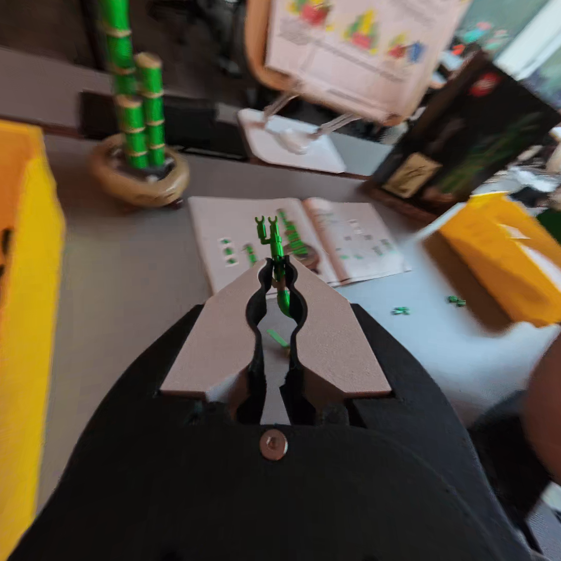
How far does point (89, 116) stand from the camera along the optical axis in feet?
1.126

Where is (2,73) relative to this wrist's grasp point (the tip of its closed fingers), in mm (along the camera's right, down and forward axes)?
(-381, -270, 170)

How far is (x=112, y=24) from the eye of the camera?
0.183 m

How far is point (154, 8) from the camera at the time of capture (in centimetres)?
205.9

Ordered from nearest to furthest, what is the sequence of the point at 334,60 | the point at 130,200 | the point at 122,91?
the point at 122,91 → the point at 130,200 → the point at 334,60

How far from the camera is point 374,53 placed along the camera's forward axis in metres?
0.365

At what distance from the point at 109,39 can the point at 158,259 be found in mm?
193

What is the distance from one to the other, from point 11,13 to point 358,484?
8.801ft

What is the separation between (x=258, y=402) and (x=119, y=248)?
23.2 cm

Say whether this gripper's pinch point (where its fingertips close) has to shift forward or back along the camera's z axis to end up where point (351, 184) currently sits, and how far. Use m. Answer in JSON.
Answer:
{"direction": "forward", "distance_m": 0.391}

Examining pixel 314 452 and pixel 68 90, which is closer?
pixel 314 452

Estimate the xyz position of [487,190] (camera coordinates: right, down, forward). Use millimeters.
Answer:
(744, -323, 847)

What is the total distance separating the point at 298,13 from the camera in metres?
0.301

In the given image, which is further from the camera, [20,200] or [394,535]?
[20,200]

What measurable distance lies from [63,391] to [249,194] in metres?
0.337

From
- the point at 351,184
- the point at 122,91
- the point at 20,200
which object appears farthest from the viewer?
the point at 351,184

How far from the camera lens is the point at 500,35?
13.251ft

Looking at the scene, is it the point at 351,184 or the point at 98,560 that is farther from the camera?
the point at 351,184

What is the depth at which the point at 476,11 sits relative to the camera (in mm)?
3643

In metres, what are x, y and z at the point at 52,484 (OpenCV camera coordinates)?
(-0.166, 0.148, 0.172)

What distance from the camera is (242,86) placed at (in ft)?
6.785

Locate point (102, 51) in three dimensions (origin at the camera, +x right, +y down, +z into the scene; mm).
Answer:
(-1159, -1495, 1537)

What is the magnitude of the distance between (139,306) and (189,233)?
11.6cm

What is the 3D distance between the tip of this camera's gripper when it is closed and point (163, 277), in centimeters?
18.2

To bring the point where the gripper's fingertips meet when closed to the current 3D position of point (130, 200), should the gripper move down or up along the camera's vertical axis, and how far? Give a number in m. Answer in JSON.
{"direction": "up", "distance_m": 0.076}

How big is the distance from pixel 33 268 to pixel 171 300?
0.114 metres

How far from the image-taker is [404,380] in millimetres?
67
